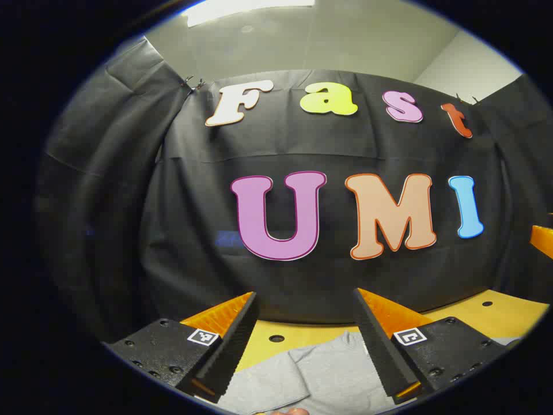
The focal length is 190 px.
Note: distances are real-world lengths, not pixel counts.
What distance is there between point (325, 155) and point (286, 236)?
0.331 m

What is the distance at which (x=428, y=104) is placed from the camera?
1.720 ft

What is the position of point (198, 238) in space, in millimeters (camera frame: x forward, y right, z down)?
(627, -290, 125)

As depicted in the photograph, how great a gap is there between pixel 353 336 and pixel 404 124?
910 mm

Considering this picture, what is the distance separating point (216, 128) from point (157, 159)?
0.980 ft

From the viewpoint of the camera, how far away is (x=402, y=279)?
1.504 feet

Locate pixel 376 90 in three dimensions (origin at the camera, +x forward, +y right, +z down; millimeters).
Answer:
(590, 424, -618)

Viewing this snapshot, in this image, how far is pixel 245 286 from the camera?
60.0 centimetres

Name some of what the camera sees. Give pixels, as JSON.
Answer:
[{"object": "grey garment", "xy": [313, 377]}, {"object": "wooden table", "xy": [491, 316]}]

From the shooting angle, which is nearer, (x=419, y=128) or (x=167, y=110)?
(x=419, y=128)

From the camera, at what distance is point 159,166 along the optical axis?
655 mm

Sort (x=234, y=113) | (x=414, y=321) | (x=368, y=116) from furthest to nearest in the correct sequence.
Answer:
1. (x=234, y=113)
2. (x=368, y=116)
3. (x=414, y=321)

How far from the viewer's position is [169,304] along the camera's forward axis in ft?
1.846

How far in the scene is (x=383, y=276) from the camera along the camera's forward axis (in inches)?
19.41

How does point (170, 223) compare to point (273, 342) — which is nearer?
point (273, 342)

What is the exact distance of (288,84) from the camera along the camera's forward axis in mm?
686

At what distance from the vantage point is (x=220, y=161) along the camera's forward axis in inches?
25.83

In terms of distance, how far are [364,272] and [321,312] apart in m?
0.222
